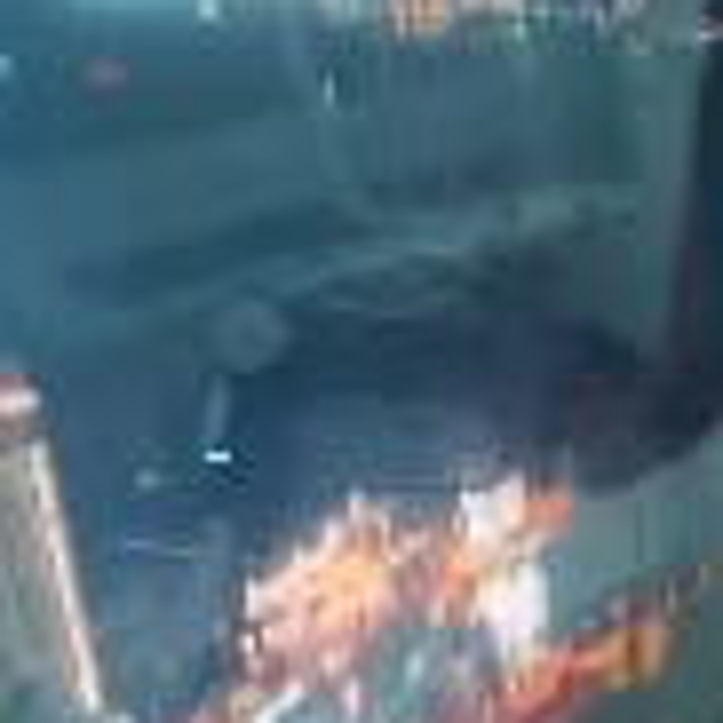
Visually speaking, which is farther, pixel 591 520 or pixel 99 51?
pixel 591 520

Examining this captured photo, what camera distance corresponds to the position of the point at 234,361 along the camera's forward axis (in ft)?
1.725

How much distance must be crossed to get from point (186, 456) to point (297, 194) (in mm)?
88

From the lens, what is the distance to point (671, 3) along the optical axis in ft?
2.399

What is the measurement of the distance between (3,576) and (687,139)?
1.239 ft

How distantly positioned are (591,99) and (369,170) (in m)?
0.134

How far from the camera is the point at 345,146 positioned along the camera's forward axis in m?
0.569

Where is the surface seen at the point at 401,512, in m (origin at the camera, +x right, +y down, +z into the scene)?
(0.012, 0.046, 0.589)

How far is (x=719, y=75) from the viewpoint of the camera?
2.502ft

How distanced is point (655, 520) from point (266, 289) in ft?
0.788

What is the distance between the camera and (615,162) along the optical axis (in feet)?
2.285

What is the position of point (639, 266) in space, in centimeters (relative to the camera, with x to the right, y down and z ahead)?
(9.9, -3.4, 71.2)

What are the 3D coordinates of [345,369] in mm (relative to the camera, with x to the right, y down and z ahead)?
(-5, 2, 567)

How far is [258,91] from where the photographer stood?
53.6cm

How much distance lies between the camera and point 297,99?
55.1 centimetres

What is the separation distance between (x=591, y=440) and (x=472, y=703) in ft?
0.370

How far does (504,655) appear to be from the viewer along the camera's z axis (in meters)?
0.637

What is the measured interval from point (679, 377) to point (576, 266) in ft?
0.283

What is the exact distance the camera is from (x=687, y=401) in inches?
29.20

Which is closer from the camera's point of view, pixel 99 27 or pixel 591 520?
pixel 99 27
